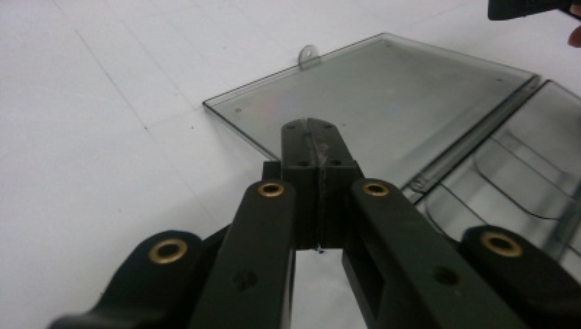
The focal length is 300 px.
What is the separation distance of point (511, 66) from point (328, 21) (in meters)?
0.188

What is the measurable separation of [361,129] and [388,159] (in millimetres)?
27

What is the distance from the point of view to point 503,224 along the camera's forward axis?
174mm

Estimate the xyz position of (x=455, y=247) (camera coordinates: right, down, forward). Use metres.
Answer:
(0.037, 0.018, 0.065)

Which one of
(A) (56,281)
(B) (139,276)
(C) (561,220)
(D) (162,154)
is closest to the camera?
(B) (139,276)

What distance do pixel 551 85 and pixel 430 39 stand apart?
0.397ft

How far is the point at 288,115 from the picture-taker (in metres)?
0.193

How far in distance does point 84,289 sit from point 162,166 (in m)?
0.064

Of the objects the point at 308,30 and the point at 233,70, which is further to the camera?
the point at 308,30

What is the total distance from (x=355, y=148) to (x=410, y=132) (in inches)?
1.89

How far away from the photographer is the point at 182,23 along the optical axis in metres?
0.229

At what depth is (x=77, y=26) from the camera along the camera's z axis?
0.672 feet

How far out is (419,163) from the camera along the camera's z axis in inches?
7.48

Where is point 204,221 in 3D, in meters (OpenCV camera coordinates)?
(-0.040, 0.028, 0.142)

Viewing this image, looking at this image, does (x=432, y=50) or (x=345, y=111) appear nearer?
(x=345, y=111)

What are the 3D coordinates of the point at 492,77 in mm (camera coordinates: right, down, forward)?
(187, -79, 270)

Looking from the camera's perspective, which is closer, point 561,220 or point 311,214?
point 311,214

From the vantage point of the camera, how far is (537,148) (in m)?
0.220

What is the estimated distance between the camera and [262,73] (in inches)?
8.37

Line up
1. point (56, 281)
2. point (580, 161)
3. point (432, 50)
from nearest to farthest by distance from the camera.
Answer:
point (56, 281) → point (580, 161) → point (432, 50)

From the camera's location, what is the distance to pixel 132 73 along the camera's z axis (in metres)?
0.189

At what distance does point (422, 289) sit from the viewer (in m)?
0.049

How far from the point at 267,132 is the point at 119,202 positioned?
0.088m
